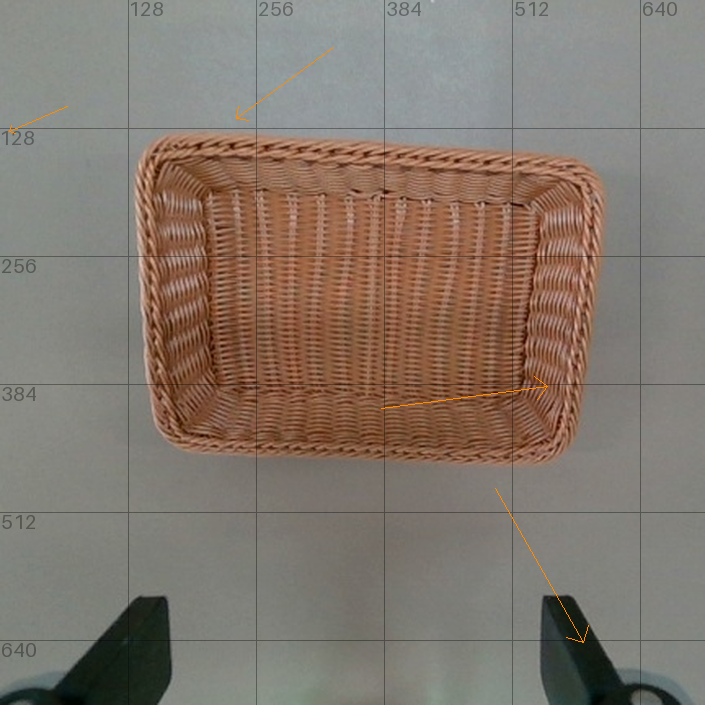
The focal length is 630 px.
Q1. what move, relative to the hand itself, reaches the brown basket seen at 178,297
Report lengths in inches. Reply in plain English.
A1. 6.4 inches to the left, 3.6 inches up and 13.4 inches forward to reach the brown basket seen at 178,297.

